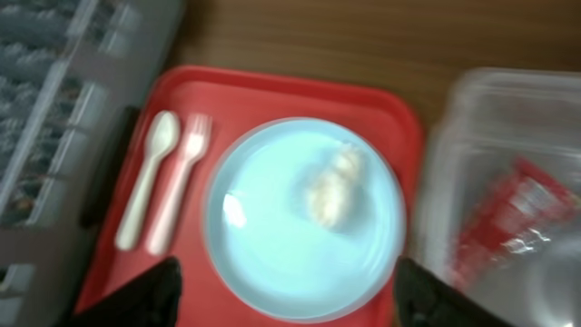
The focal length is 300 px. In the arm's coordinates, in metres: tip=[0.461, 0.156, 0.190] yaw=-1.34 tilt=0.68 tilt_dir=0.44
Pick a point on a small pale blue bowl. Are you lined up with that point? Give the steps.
Small pale blue bowl: pixel (303, 271)
Where the gripper would land if it went straight down: (322, 246)
Offset right in the picture ≈ -0.019 m
Offset up in the picture ≈ -0.022 m
Picture right, in the arm's axes = (cos(yaw), sin(yaw)) = (cos(-1.34), sin(-1.34)) = (0.229, -0.973)
Picture up, in the arm's axes = (-sin(yaw), cos(yaw)) = (0.973, 0.229)
Move = offset right * picture right + offset up * picture up = -0.019 * (0.229, -0.973) + (-0.022) * (0.973, 0.229) = (-0.026, 0.013) m
New position = tip + move = (0.461, 0.156) + (-0.026, 0.013) = (0.435, 0.169) m
Length of the move = sqrt((-0.026)^2 + 0.013^2) = 0.029 m
Lined up (within 0.02 m)? 0.029 >= 0.02, so no
